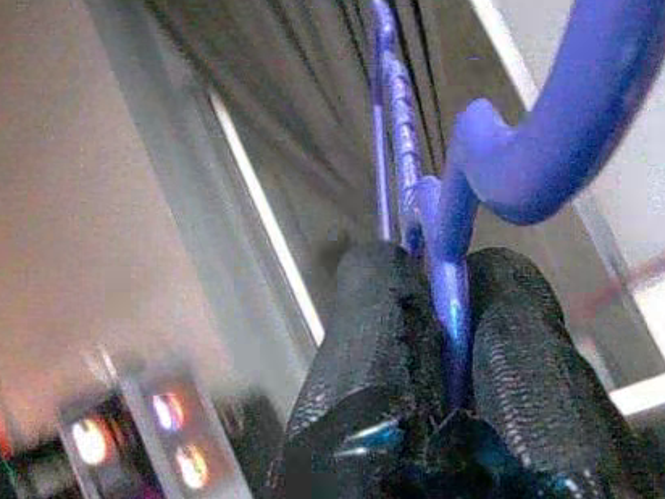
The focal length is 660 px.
**In this picture, how far from the camera is pixel (531,191)? [m] A rough figure will do.**
0.06m

**In this picture, how far from the camera is pixel (526,365)? [m] A rough figure will do.**
0.06m

**In this picture, how far from the camera is pixel (449,343)? [m] A rough figure will do.**
0.07m

**In this picture, how far from the camera is pixel (397,336)? [m] A rough figure will do.**
0.07m

